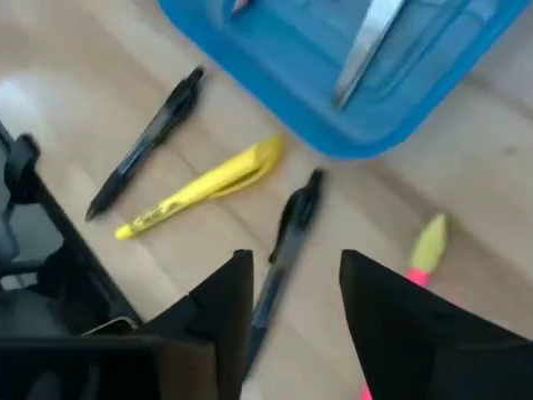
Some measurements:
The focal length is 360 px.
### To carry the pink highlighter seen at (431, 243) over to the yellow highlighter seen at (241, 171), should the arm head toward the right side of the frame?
no

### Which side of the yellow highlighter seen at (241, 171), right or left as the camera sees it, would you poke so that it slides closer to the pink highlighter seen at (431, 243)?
left

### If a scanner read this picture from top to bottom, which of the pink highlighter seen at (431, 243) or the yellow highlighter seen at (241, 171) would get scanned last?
the pink highlighter

